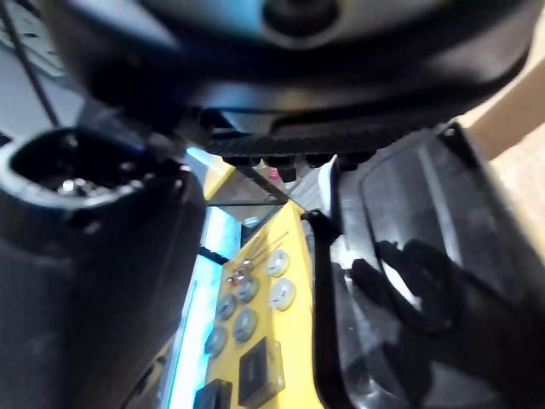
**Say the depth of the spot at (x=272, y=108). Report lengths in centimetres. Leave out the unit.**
5.6

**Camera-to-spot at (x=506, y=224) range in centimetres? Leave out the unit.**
15.6

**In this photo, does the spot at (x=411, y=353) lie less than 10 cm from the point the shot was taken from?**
no

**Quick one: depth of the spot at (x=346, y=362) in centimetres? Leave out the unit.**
16.7

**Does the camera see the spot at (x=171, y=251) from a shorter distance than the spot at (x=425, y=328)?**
yes

